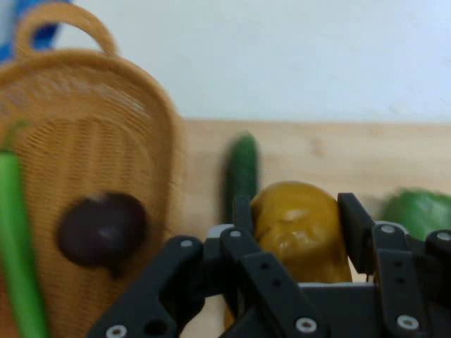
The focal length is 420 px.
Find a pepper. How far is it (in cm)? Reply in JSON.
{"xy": [421, 211], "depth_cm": 37.7}
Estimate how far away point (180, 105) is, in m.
0.523
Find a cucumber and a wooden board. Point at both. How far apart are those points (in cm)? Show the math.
Cucumber: at (240, 181), depth: about 43.5 cm
Wooden board: at (367, 160), depth: about 46.3 cm
Gap in the image plane: about 14.0 cm
Depth gap = 46.3 - 43.5 = 2.8 cm
Distance = sqrt(gap in the image plane^2 + depth gap^2) = sqrt(14.0^2 + 2.8^2) = 14.3 cm
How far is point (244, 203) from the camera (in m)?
0.185
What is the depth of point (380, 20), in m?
0.558
